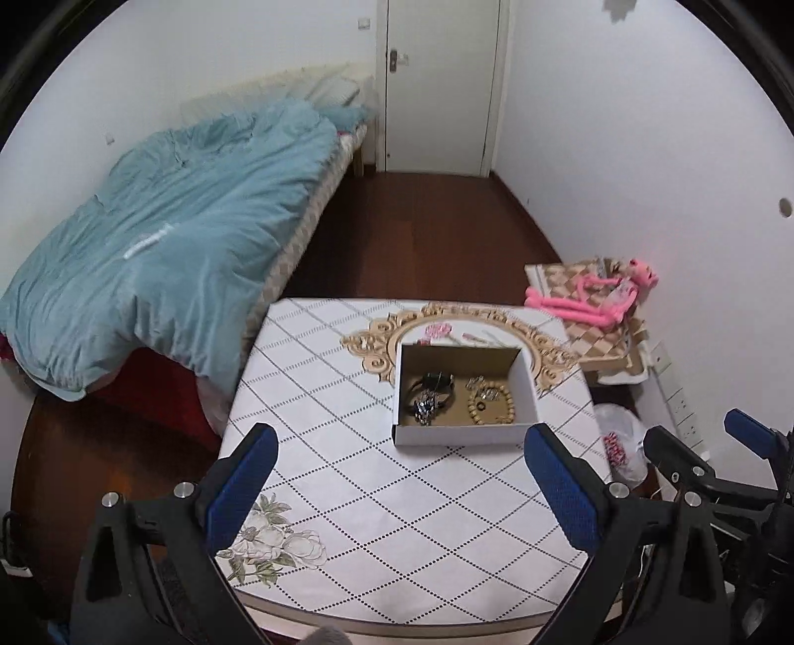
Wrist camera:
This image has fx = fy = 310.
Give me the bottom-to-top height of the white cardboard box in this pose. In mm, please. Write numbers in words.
seventy-one millimetres
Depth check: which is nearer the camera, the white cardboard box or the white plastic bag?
the white cardboard box
